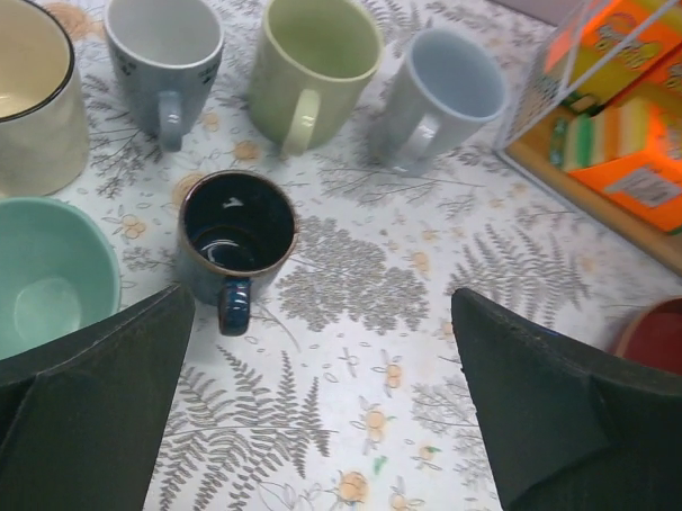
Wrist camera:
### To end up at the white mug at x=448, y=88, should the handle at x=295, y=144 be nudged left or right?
right

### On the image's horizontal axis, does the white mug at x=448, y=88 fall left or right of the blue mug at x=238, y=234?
right

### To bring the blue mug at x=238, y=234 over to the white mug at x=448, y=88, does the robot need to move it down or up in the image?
up

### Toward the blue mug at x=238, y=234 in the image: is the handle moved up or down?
down

